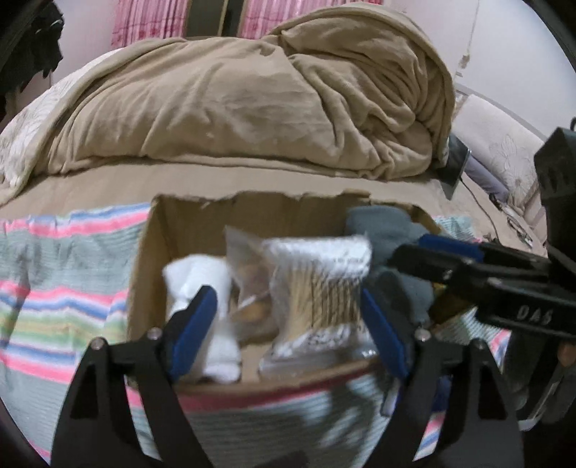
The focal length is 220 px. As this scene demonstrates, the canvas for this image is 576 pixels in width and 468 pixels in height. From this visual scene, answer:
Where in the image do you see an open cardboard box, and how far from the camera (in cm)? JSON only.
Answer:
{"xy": [144, 274], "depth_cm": 10.8}

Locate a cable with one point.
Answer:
(477, 202)

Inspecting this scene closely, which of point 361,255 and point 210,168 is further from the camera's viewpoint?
point 210,168

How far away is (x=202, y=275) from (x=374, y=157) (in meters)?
0.398

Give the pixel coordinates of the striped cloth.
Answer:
[61,288]

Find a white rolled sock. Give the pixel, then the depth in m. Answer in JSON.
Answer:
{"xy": [199, 268], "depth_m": 0.139}

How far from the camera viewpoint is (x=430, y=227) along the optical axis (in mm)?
197

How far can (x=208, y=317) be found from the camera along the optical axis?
0.329 ft

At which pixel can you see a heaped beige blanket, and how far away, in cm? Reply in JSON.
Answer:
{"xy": [252, 104], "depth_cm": 30.6}

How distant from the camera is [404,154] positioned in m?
0.424

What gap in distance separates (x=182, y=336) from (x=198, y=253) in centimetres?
11.2

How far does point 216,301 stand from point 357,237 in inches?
3.99

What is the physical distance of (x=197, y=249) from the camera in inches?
6.85

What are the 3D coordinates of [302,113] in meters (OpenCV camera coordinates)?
(0.027, -0.199, 0.331)

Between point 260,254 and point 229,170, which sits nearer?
point 260,254

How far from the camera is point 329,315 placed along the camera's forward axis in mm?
116

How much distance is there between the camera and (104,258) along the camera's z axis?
0.543ft

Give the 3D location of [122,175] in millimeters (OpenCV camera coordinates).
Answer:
(-270, -95, 282)

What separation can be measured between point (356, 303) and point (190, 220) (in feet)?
0.426

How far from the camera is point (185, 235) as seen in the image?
6.39 inches

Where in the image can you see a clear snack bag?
(248, 274)

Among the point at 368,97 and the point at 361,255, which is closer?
the point at 361,255

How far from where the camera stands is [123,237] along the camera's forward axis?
0.175 metres
